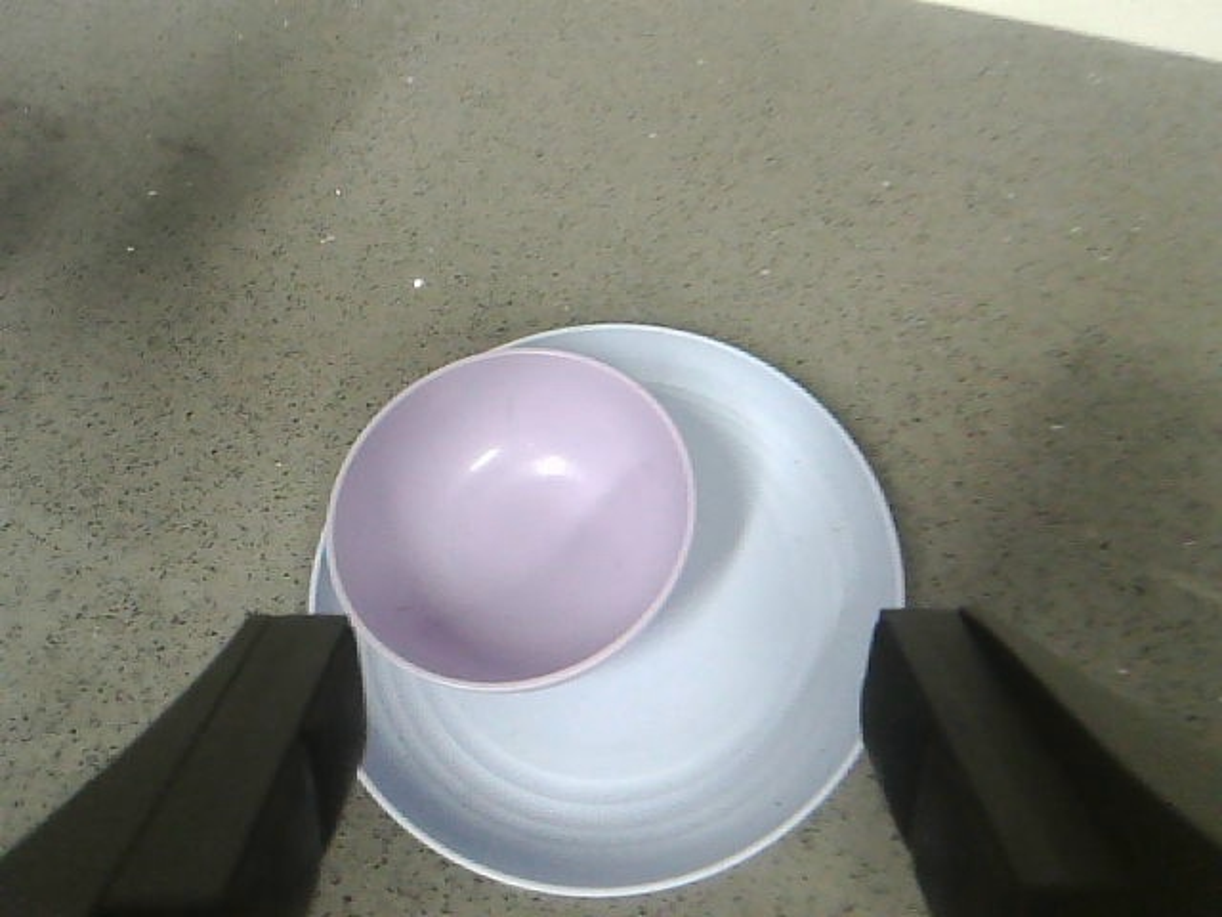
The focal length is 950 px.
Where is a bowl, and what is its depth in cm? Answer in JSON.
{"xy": [510, 516], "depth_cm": 38.7}
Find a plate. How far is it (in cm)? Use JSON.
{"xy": [634, 778], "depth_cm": 34.4}
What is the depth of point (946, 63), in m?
0.531
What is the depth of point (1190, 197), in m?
0.472
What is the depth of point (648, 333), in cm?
41.3
